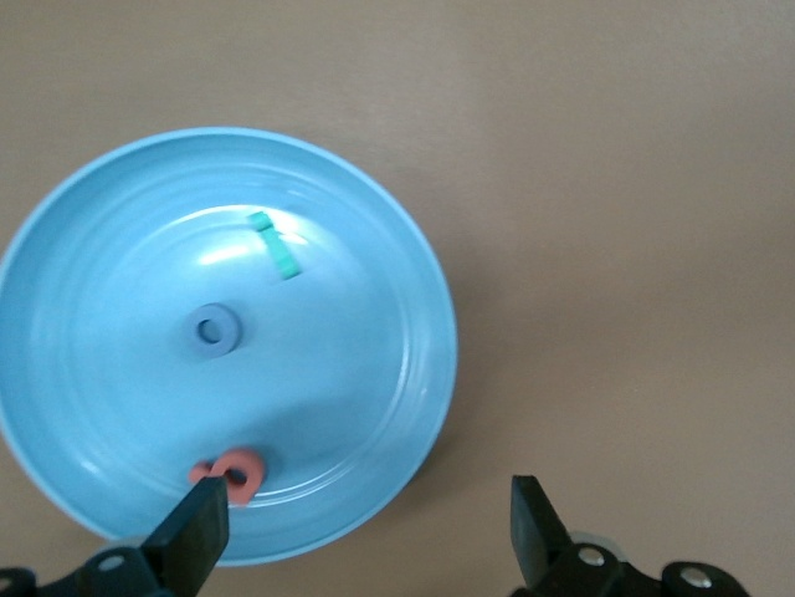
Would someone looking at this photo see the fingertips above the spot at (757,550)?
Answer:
Yes.
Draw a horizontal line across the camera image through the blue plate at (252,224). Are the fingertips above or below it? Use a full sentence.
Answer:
In the camera image, the fingertips are below the blue plate at (252,224).
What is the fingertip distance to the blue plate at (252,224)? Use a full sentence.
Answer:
The blue plate at (252,224) lies roughly 12.8 cm from the fingertips.
